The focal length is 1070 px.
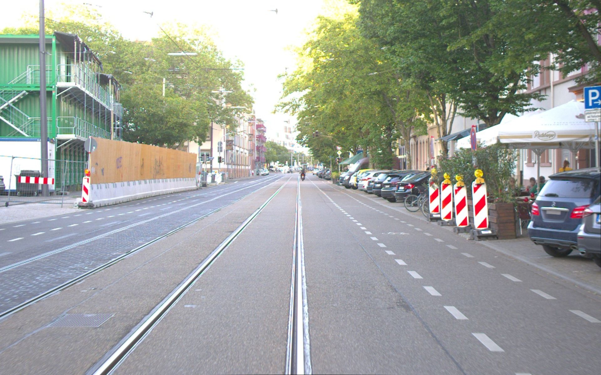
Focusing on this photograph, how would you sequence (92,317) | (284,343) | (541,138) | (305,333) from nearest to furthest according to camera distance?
(284,343), (305,333), (92,317), (541,138)

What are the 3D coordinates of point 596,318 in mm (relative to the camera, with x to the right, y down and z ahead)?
(3211, 1445, 11575)

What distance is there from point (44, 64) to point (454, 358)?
54555mm

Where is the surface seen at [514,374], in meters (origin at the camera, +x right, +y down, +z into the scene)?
(1.65, 1.45, 8.22)

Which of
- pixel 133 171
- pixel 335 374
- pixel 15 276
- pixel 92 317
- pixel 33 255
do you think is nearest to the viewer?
pixel 335 374

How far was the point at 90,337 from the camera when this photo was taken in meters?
9.69

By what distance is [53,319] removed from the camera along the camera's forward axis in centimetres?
1091

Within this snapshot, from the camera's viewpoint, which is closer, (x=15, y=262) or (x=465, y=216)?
(x=15, y=262)

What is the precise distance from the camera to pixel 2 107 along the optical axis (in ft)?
190

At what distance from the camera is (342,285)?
1405cm

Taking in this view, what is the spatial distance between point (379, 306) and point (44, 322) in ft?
12.0

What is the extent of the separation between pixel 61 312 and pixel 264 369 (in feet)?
13.0

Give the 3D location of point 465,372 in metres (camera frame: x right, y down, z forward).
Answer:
(1.28, 1.44, 8.20)

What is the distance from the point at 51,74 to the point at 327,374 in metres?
55.0

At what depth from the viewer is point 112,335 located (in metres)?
9.80

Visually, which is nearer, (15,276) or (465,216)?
(15,276)

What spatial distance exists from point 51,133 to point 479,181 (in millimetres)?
39176

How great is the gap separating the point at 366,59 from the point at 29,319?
45.8 metres

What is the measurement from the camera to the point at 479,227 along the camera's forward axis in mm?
26237

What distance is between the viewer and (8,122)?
2375 inches

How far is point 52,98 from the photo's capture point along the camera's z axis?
180ft

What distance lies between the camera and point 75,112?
62.0 metres

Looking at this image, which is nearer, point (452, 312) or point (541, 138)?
point (452, 312)
